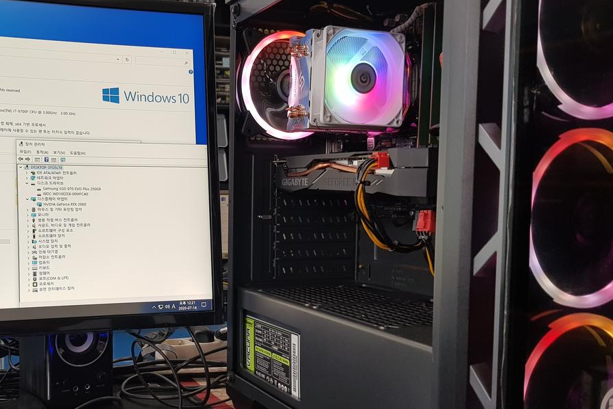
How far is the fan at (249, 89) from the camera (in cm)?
73.9
